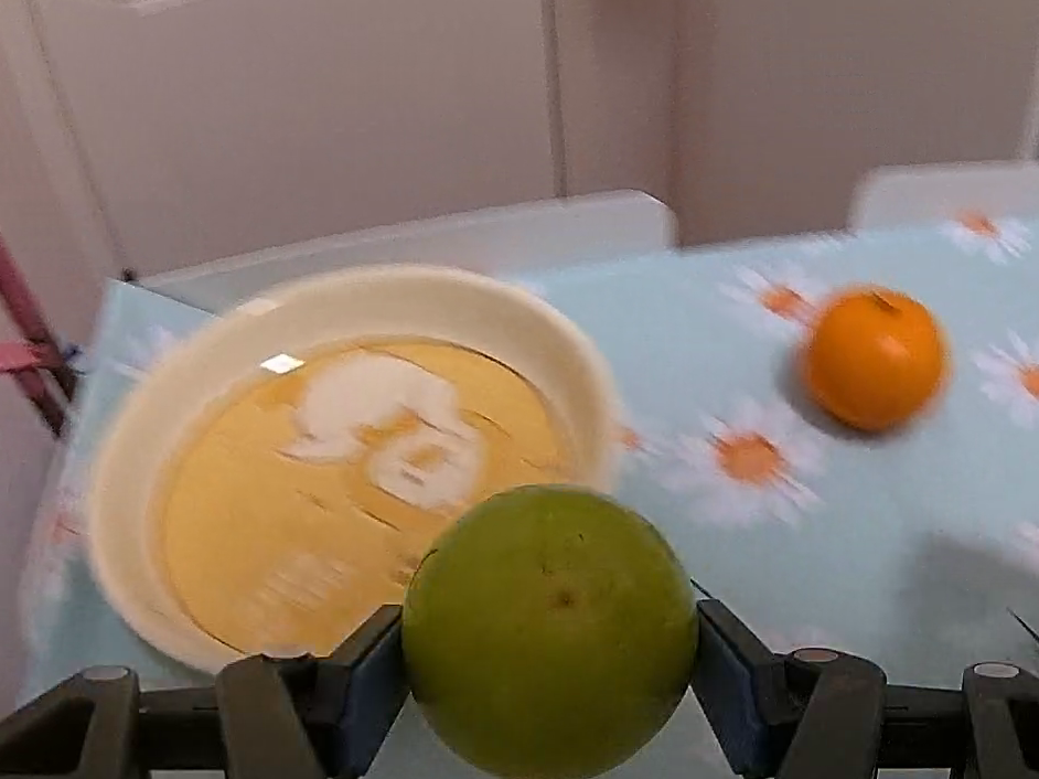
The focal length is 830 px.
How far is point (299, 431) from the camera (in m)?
0.33
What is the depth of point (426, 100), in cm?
117.2
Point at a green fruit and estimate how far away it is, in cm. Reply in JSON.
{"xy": [547, 615], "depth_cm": 11.7}
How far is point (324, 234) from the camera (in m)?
1.30
